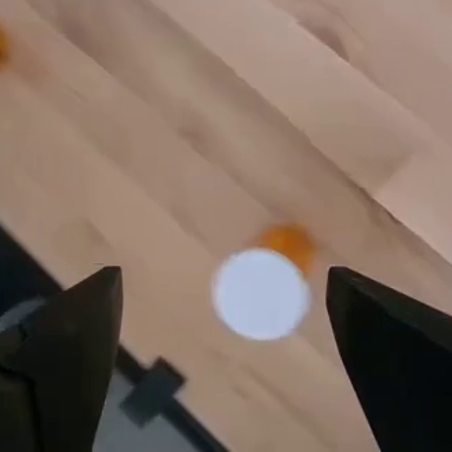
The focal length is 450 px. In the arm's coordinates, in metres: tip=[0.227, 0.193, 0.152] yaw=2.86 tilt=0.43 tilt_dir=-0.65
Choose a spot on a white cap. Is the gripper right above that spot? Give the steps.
White cap: pixel (261, 285)
Spot straight below the gripper: (318, 184)
Error right in the picture: about -0.016 m
Error up in the picture: about -0.040 m
Picture right, in the arm's axes = (cos(yaw), sin(yaw)) = (cos(2.86), sin(2.86)) = (-0.961, 0.278)
Picture up, in the arm's axes = (-sin(yaw), cos(yaw)) = (-0.278, -0.961)
Move = error right * picture right + error up * picture up = -0.016 * (-0.961, 0.278) + (-0.040) * (-0.278, -0.961) = (0.026, 0.034) m
New position = tip + move = (0.227, 0.193) + (0.026, 0.034) = (0.253, 0.227) m
Length of the move = sqrt(0.026^2 + 0.034^2) = 0.043 m
Lined up (within 0.02 m)? 0.043 >= 0.02, so no
